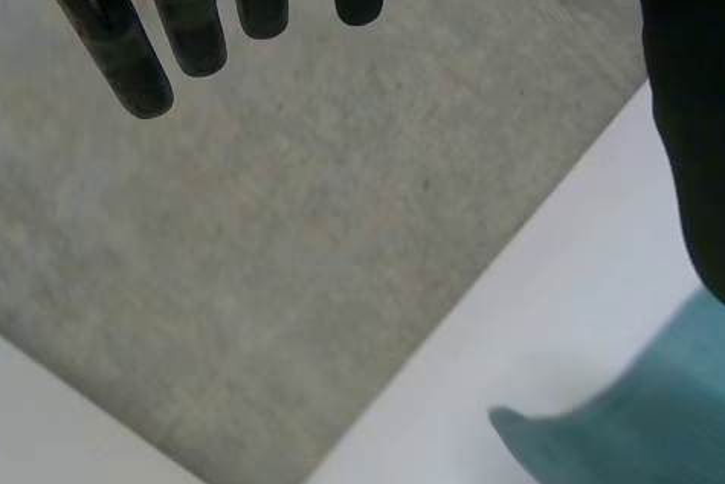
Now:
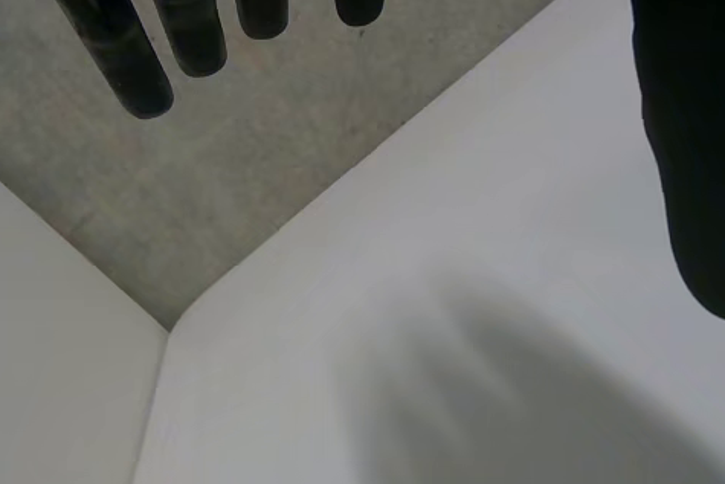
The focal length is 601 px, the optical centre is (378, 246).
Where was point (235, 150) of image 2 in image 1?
[317, 326]
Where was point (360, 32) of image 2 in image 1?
[425, 186]
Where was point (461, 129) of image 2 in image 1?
[553, 269]
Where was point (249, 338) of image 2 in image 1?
out of view
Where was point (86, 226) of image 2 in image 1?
[177, 430]
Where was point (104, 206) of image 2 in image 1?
[193, 407]
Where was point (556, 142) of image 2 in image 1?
[674, 280]
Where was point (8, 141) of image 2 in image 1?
[94, 357]
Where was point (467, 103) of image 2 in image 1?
[552, 238]
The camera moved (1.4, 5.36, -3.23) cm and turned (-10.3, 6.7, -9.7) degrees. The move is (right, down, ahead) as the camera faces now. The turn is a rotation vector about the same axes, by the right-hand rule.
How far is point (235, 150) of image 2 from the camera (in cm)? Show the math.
Match in image 1: (317, 326)
Lens distortion: small
Without the rotation = (317, 326) rotated by (10.3, -6.7, 9.7) degrees = (242, 201)
Parallax in y = 201 - 150 = 51 px
Pixels from centre = 201 - 246 = -45 px
Depth = (focal length * move down - pixels from centre * move ahead) / parallax = (601 * 5.36 - (-45) * (-3.23)) / 51 = (3221.36 - 145.35) / 51 = 3076.01 / 51 = 60.3 cm
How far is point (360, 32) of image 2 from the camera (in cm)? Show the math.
Match in image 1: (425, 186)
Lens distortion: small
Without the rotation = (425, 186) rotated by (10.3, -6.7, 9.7) degrees = (374, 78)
Parallax in y = 78 - 32 = 46 px
Pixels from centre = 78 - 246 = -168 px
Depth = (focal length * move down - pixels from centre * move ahead) / parallax = (601 * 5.36 - (-168) * (-3.23)) / 46 = (3221.36 - 542.64) / 46 = 2678.72 / 46 = 58.2 cm
